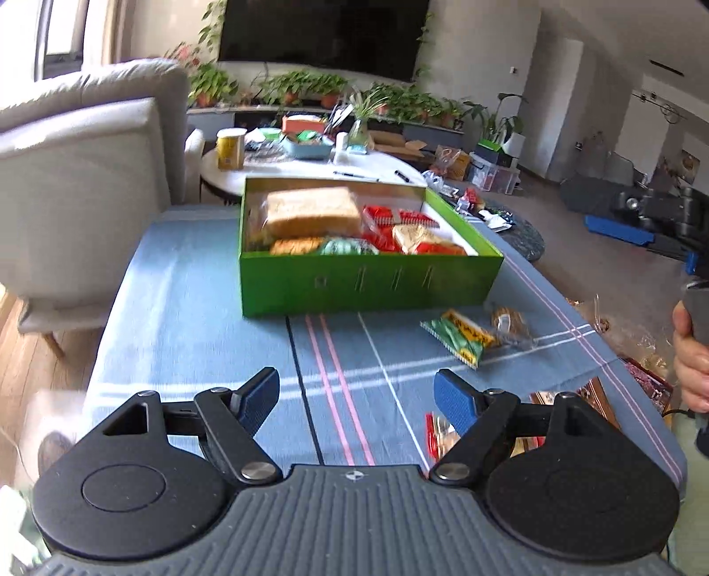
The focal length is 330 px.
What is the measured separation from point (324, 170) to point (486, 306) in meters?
0.757

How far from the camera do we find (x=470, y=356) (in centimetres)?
28.2

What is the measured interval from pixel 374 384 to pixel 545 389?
175 mm

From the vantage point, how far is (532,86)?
3.038 meters

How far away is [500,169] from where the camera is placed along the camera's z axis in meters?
2.507

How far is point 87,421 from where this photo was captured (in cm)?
17.4

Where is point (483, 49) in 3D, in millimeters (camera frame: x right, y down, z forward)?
(1230, -2341, 2308)

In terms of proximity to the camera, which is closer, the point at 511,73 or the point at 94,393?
the point at 94,393

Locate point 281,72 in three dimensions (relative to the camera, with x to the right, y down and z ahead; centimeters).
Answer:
(-53.0, -165.6, 200.1)

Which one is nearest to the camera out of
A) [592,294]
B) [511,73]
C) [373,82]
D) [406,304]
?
[406,304]

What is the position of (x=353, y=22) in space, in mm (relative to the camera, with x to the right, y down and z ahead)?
(3, -2065, 1867)

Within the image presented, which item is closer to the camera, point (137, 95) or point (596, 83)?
point (137, 95)

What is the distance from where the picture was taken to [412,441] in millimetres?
224

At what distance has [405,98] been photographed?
2.330 m

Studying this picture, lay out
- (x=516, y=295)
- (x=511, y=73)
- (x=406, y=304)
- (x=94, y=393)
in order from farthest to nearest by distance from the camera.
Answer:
1. (x=511, y=73)
2. (x=516, y=295)
3. (x=406, y=304)
4. (x=94, y=393)

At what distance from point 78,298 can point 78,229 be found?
0.287m

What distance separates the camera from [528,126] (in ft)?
11.295

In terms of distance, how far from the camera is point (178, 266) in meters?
0.336

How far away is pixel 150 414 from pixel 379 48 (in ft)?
9.300

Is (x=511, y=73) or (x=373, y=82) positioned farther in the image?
(x=511, y=73)

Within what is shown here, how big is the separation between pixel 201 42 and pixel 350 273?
2414 mm

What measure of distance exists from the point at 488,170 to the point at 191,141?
2.421 metres

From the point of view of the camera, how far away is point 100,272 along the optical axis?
1.857 feet
